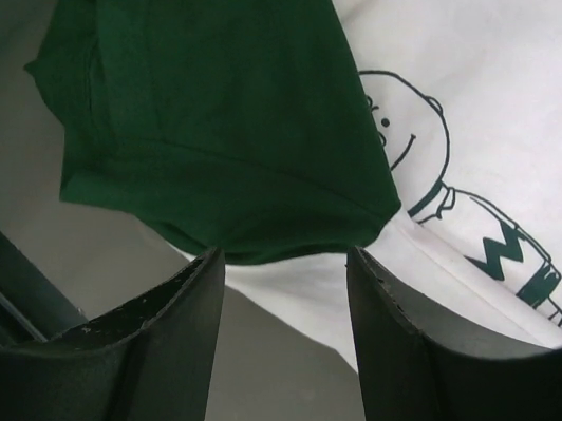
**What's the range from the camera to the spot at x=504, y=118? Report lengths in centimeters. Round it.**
The range from the camera to the spot at x=504, y=118 is 23 centimeters.

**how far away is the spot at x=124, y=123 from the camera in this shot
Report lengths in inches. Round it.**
The estimated depth of the spot at x=124, y=123 from the camera is 8 inches.

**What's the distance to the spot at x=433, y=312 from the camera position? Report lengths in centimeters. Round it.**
The distance from the camera to the spot at x=433, y=312 is 9 centimeters.

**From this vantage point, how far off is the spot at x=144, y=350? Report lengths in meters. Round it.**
The depth of the spot at x=144, y=350 is 0.07 meters.

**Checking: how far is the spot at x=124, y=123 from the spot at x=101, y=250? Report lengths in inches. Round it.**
As the crow flies, the spot at x=124, y=123 to the spot at x=101, y=250 is 3 inches.

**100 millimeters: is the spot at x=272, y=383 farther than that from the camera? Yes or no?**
yes

